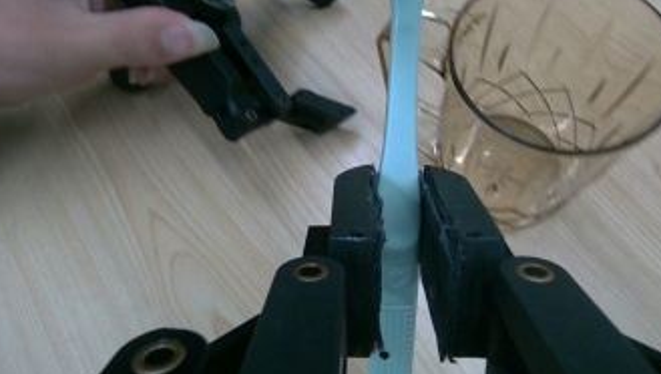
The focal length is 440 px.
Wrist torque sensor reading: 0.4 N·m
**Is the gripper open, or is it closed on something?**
The gripper is closed on an object.

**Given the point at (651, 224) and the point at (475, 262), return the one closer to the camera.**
point at (475, 262)

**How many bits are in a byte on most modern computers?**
Eight bits

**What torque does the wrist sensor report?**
0.4 N·m

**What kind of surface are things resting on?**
A light wood-grain surface

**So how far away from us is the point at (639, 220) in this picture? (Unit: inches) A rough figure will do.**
8

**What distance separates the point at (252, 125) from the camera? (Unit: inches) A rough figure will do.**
9

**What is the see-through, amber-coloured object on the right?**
A glass cup with a handle

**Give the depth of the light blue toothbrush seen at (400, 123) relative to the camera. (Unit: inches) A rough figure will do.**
4

